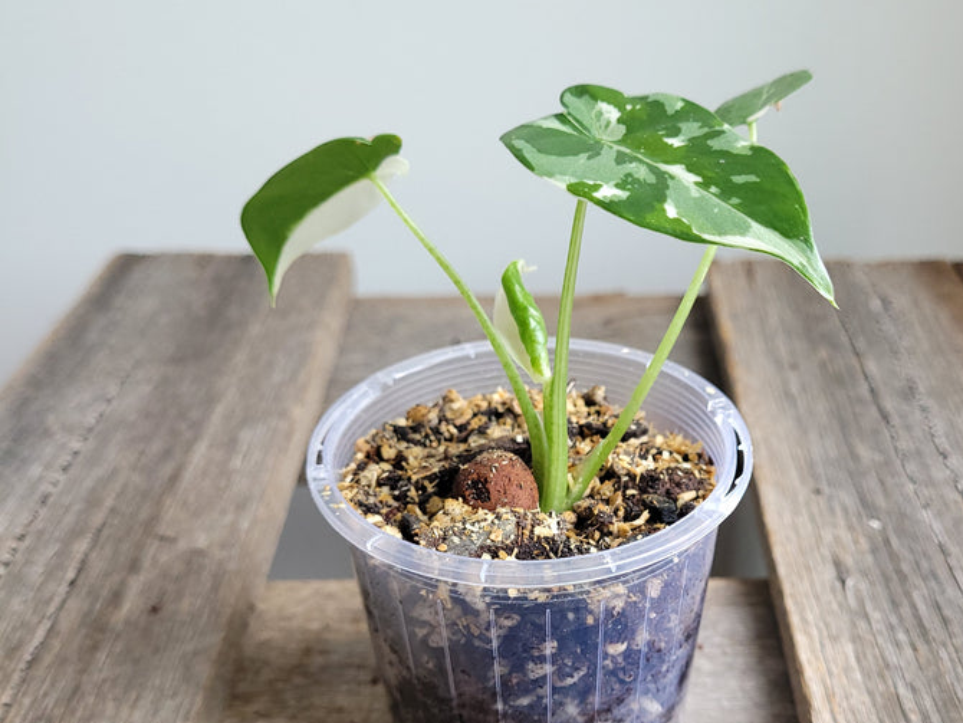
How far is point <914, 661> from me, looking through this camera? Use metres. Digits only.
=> 0.525
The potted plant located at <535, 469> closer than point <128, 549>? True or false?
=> True.
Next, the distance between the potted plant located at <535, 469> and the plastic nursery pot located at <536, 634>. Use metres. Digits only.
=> 0.056
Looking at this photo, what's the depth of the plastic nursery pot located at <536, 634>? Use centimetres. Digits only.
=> 45.7
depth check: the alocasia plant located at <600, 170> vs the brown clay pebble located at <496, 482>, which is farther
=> brown clay pebble
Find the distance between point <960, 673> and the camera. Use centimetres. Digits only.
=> 52.0
